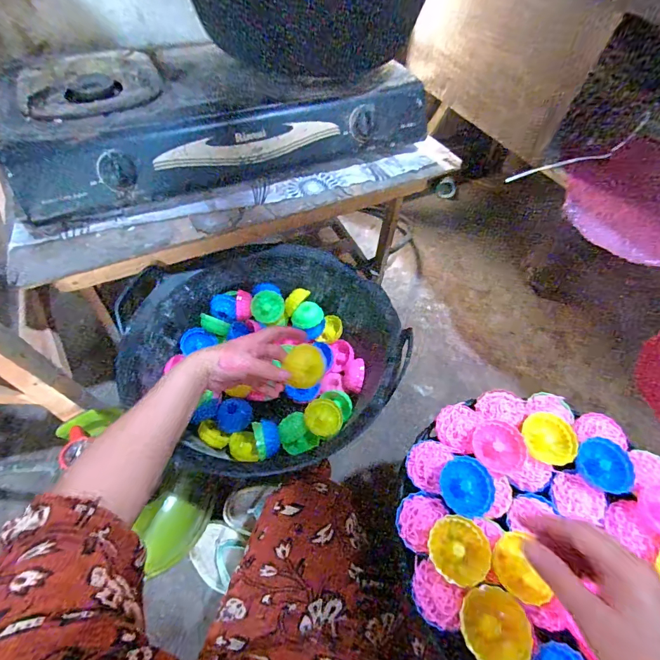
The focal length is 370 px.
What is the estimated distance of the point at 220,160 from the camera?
611mm

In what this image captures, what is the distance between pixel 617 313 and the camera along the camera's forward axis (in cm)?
97.6

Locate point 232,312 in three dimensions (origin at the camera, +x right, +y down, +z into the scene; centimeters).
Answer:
(-17.8, -3.2, 68.1)

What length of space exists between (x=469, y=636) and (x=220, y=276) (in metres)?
0.614

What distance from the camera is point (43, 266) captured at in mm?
544

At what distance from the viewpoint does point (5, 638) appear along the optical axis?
0.197 metres

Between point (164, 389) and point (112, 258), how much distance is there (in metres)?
0.282

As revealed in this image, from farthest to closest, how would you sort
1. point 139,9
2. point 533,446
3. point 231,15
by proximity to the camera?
point 139,9 > point 231,15 > point 533,446

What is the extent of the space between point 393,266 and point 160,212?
0.750 metres

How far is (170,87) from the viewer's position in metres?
0.622

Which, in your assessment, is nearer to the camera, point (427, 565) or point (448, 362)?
point (427, 565)

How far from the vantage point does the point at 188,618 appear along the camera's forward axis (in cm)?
64.6

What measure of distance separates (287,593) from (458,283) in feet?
3.211

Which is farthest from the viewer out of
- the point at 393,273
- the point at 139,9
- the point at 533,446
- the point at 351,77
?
the point at 393,273

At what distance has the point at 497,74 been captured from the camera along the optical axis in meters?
0.791

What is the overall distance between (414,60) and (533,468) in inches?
38.35

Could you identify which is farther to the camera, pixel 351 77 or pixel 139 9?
pixel 139 9

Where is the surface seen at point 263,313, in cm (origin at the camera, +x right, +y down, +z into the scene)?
(-12.7, -3.1, 71.3)

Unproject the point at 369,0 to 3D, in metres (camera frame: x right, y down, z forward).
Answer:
(0.064, -0.539, 0.610)

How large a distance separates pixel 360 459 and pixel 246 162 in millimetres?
659

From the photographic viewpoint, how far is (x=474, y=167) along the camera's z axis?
1345 millimetres

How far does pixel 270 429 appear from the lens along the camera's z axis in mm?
597

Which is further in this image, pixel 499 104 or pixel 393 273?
pixel 393 273
